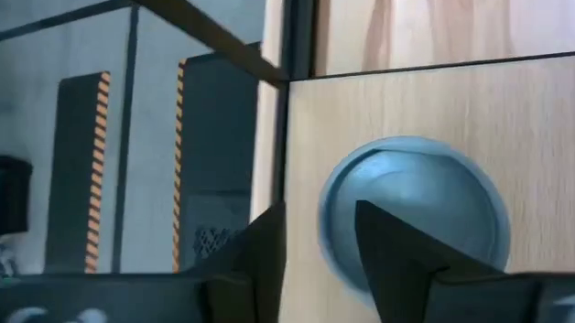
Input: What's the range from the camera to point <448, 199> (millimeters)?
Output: 99 mm
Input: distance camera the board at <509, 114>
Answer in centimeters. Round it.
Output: 12 cm
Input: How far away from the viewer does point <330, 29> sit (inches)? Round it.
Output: 8 in
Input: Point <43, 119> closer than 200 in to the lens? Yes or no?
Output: yes
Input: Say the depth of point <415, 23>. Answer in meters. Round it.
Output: 0.18 m
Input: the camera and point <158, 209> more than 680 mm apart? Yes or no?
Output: yes
